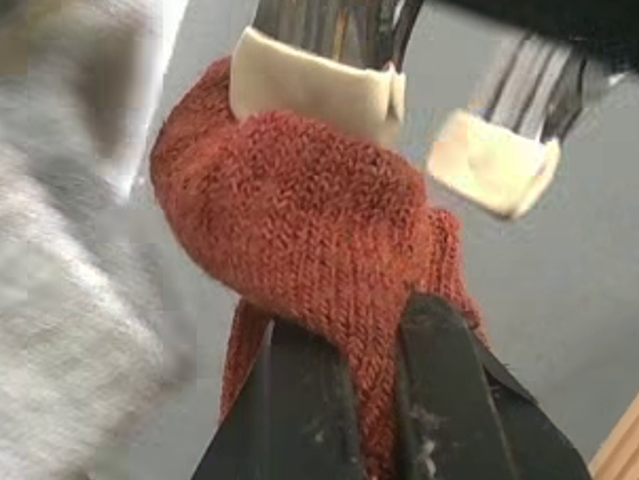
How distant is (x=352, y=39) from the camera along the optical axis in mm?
89

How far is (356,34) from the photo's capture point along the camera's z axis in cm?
8.9

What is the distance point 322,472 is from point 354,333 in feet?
0.06

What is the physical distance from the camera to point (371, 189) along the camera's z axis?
3.47 inches

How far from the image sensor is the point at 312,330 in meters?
0.08

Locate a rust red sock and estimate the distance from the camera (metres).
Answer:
(322, 225), 0.085 metres

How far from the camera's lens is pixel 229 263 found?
8.5cm

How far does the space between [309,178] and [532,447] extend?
1.37 inches

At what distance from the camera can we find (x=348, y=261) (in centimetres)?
8.4

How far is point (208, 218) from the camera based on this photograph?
8.8 cm

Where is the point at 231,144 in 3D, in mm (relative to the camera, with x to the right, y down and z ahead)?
(-9, -10, 90)

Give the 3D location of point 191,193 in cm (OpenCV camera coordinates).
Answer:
(-1.4, -0.5, 8.9)

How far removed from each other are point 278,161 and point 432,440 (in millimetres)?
34

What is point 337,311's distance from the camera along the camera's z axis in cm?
8.0
